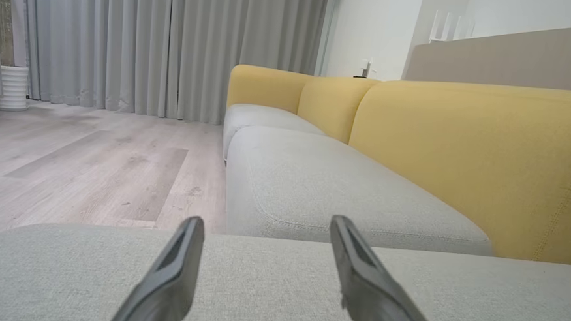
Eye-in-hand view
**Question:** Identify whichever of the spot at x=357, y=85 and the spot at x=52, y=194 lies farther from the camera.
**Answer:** the spot at x=357, y=85

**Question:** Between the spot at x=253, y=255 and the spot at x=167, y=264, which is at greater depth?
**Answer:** the spot at x=253, y=255

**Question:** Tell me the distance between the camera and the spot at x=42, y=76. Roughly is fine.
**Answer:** 3.2 m

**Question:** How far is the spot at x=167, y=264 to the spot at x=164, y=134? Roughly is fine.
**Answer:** 2.8 m

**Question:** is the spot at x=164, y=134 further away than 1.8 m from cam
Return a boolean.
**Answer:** true

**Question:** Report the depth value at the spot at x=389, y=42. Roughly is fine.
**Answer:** 2.1 m

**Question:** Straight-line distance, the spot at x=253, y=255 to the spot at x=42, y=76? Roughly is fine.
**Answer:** 3.8 m

